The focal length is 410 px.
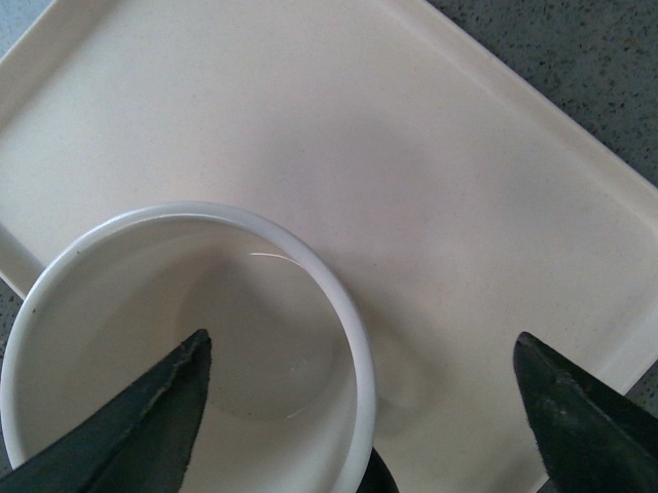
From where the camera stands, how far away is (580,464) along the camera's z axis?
0.255 ft

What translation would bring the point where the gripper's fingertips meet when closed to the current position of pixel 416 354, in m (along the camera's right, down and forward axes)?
(0.031, 0.023, 0.080)

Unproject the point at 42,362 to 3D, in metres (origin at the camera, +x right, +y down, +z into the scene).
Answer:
(-0.077, 0.030, 0.108)

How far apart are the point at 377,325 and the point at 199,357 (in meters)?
0.10

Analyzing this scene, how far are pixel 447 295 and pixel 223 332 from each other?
10.1cm

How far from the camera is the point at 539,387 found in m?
0.09

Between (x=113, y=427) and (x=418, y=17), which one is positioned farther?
(x=418, y=17)

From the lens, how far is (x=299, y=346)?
0.18 meters

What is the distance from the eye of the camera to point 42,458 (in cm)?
6.0

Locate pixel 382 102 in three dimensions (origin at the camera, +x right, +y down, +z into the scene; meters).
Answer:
(0.025, -0.069, 0.189)

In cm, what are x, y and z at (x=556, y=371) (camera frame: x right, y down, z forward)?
(4.6, 2.5, 8.3)

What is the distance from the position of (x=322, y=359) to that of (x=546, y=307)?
0.10m

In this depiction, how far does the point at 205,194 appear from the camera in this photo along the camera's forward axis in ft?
0.62

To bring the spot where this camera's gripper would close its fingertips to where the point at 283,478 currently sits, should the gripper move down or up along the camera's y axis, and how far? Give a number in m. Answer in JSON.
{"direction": "down", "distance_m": 0.050}

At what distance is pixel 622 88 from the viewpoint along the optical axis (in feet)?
0.61

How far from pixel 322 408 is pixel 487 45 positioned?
18.1cm

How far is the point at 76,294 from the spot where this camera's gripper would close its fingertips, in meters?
0.08

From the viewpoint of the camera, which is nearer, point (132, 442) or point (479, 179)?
point (132, 442)

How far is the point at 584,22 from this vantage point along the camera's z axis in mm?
189

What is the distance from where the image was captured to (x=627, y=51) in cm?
18.6

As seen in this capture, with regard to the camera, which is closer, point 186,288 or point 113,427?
point 113,427

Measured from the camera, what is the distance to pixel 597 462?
2.89 inches

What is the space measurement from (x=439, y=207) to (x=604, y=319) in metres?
0.09

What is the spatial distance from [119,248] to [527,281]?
0.16 metres

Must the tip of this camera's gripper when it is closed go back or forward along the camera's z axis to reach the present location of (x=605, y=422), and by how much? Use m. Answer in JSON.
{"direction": "back", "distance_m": 0.029}
